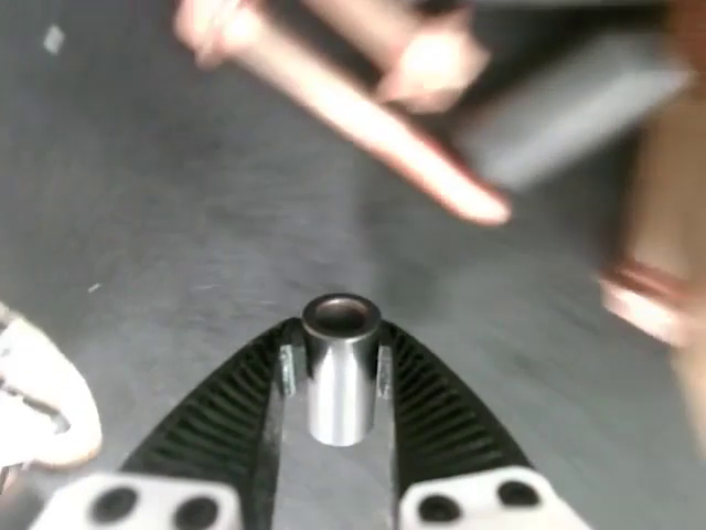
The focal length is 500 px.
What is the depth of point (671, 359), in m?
0.14
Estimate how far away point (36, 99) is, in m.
0.14
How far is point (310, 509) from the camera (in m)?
0.22
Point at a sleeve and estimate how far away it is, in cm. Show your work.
Location: (574, 89)
Edges: (546, 67), (596, 149)
Span in the image = sqrt((596 - 546)^2 + (149 - 67)^2) = 96 px
Physical span ≈ 2.2 cm
Distance from the camera = focal length * physical span / span in the image = 500 * 2.2 / 96 = 11.5 cm
